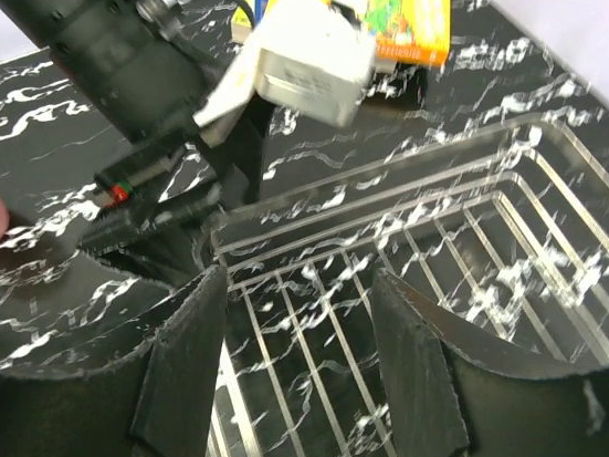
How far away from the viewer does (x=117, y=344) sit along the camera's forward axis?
0.08 m

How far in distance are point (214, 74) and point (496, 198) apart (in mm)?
319

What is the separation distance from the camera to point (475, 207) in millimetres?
421

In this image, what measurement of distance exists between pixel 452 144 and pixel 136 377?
0.44 meters

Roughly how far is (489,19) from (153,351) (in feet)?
2.00

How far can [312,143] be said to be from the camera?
45.1cm

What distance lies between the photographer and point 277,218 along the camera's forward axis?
0.41 meters

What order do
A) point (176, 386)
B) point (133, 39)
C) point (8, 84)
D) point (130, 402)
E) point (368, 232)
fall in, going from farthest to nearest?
point (8, 84)
point (368, 232)
point (133, 39)
point (176, 386)
point (130, 402)

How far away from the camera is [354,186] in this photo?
0.43 meters

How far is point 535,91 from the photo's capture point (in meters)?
0.49

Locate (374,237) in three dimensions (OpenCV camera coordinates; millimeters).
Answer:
(65, 8, 404)

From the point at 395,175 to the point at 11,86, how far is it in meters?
0.44

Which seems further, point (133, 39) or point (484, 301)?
point (484, 301)

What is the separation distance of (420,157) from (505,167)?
3.44 inches

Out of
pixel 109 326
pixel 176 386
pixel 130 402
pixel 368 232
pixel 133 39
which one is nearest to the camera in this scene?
pixel 130 402

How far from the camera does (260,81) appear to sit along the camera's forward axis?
0.569 ft

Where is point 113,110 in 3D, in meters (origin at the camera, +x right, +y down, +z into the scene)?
(-0.090, -0.055, 0.200)

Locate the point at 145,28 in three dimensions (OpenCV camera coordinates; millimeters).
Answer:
(-71, -89, 189)

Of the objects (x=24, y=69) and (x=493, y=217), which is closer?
(x=493, y=217)

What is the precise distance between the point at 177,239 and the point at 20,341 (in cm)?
24.0

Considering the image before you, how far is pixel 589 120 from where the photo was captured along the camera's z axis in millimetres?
475

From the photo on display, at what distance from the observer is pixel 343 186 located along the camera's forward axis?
0.43m
